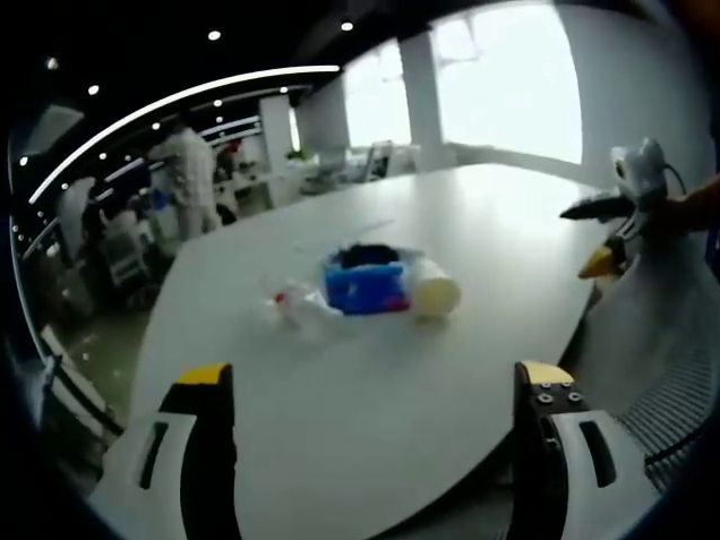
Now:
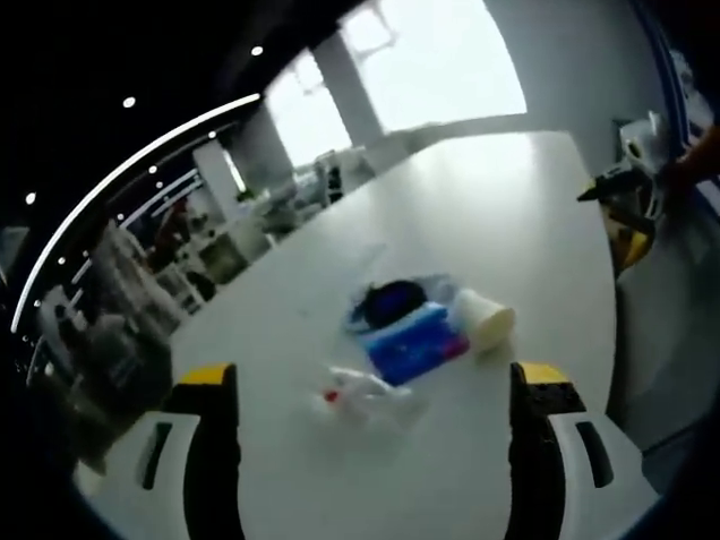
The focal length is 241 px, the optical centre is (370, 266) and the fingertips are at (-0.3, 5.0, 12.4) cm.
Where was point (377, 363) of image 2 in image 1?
[329, 292]
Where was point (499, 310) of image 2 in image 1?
[444, 279]
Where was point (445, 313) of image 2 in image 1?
[400, 271]
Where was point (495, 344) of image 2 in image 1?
[434, 314]
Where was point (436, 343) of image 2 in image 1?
[383, 293]
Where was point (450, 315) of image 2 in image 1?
[404, 274]
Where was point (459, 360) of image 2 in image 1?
[399, 315]
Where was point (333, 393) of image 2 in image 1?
[280, 296]
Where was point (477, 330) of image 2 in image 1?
[418, 290]
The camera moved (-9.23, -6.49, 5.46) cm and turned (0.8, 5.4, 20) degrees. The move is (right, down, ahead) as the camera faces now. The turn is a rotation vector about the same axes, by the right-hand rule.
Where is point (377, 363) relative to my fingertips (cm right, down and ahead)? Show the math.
Same point in image 1: (329, 292)
Lens distortion: small
With the camera's turn undone = (329, 292) rotated by (-0.8, -5.4, -20) degrees = (318, 313)
Shift in x = 318 − 377 = -59 px
Pixels from centre = 318 − 370 = -52 px
Depth = (focal length × move right − pixels from centre × move ahead) / shift = (241 × (-9.23) − (-52) × 5.46) / (-59) = (-2224.43 − (-283.92)) / (-59) = -1940.51 / (-59) = 32.9 cm
Right of the camera ≈ 1.0 cm
Down from the camera ≈ 14.2 cm
From the fingertips = (right, down, depth) − fingertips = (1.0, 14.2, 32.9) − (-0.3, 5.0, 12.4) = (1.3, 9.2, 20.5) cm
Would closing now pinch that exact spot? no
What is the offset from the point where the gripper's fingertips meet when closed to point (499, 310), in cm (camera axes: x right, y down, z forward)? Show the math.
Same point in image 1: (444, 279)
Lens distortion: too large to triangulate
Depth by eye ≈ 26.7 cm
Right of the camera ≈ 16.1 cm
Down from the camera ≈ 5.6 cm
From the fingertips = (right, down, depth) − fingertips = (16.1, 5.6, 26.7) − (-0.3, 5.0, 12.4) = (16.4, 0.6, 14.3) cm
Would closing now pinch that exact spot? no
